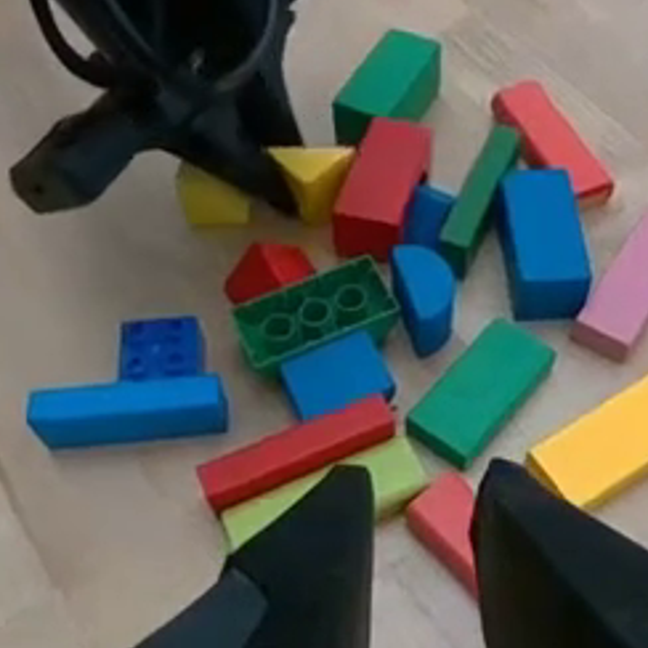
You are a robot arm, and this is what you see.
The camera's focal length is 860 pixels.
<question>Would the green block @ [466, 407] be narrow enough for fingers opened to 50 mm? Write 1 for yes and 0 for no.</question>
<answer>1</answer>
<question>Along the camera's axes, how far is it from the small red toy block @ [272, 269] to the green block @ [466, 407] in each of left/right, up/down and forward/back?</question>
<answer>79 mm right, 57 mm down and 36 mm back.</answer>
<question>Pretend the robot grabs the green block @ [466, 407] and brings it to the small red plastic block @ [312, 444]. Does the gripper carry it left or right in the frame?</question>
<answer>Left.</answer>
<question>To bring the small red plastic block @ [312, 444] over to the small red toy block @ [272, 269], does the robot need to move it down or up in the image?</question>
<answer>Up.</answer>
